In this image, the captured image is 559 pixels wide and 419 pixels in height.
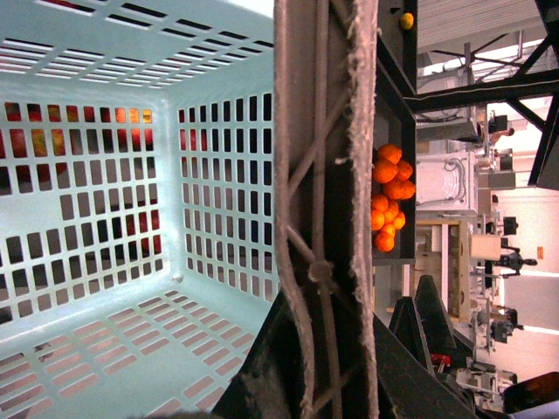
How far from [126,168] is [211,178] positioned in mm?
83

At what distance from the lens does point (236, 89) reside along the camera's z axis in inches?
11.18

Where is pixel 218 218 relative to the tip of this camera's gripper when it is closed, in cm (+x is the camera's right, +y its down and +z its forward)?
(-6.9, -1.4, 23.6)

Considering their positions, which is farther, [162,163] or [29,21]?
[162,163]

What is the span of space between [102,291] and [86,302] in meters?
0.02

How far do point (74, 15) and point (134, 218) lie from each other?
0.21m

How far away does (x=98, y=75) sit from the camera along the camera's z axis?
0.893ft

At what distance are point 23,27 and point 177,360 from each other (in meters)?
0.24

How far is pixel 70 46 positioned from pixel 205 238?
204mm

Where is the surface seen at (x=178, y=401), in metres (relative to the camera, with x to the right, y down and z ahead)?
(-0.070, 0.131, 0.241)

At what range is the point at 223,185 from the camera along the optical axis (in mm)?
323

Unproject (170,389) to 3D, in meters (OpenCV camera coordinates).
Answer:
(-0.078, 0.127, 0.250)

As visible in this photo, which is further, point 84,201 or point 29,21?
point 84,201

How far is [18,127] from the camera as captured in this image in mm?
259

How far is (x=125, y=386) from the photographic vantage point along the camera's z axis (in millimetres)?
251

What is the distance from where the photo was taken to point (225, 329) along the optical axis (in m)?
0.32

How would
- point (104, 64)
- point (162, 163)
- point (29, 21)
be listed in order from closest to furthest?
point (29, 21) → point (104, 64) → point (162, 163)

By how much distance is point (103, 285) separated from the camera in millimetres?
334

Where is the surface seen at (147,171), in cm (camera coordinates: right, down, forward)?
(-13.1, -4.3, 34.6)

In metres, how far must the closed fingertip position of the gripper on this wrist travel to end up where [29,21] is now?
0.18

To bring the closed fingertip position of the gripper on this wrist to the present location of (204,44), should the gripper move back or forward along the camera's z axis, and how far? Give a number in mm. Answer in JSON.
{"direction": "forward", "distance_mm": 110}

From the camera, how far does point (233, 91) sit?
28.7 cm

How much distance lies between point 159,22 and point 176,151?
0.594ft

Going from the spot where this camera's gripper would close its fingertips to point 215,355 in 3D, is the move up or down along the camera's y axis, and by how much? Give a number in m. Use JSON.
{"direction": "down", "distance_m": 0.097}

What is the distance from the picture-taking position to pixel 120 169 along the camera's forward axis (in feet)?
1.07

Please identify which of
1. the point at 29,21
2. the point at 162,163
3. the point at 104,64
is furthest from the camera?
the point at 162,163

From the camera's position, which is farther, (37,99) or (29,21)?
(37,99)
